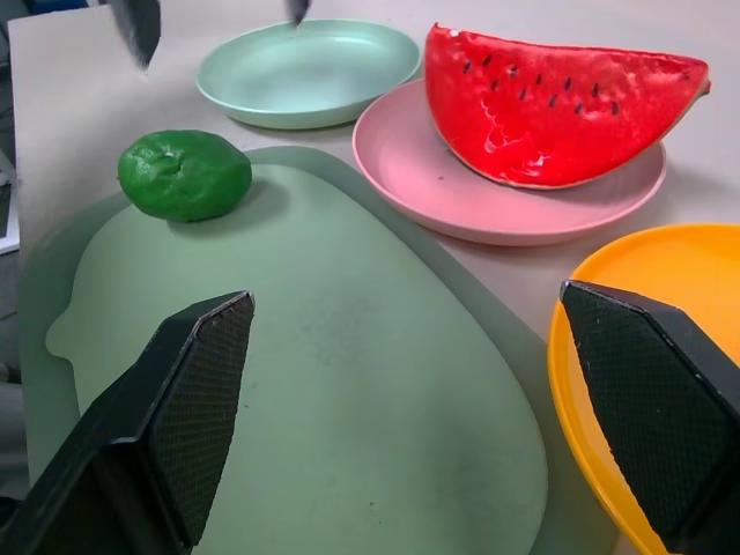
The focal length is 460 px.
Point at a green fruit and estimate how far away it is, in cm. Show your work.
Position in the image: (180, 176)
Endpoints: (118, 176), (251, 176)
Size in the image = 251 - 118 = 133 px
Actual size ≈ 7.1 cm
Depth = focal length × actual size / size in the image = 460 × 7.1 / 133 = 24.6 cm
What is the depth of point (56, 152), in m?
0.358
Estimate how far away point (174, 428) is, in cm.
6.2
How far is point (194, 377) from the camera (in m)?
0.069
